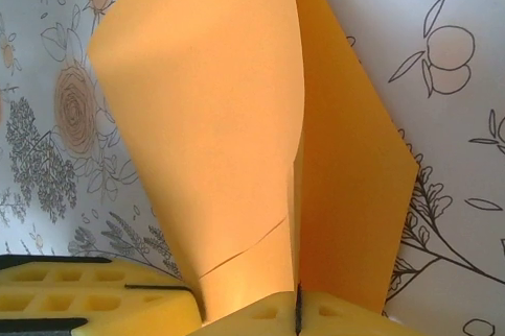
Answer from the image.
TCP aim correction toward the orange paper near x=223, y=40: left by 2 centimetres / up by 5 centimetres
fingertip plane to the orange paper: 5 centimetres
